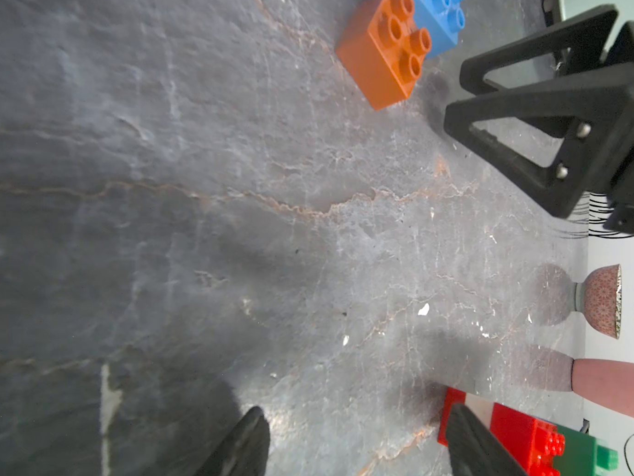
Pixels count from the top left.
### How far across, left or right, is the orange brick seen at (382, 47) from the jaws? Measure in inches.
right: 0.4 inches

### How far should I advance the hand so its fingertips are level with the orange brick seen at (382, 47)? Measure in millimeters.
78 millimeters

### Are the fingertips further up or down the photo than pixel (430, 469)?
up

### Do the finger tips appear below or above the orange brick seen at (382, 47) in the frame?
below

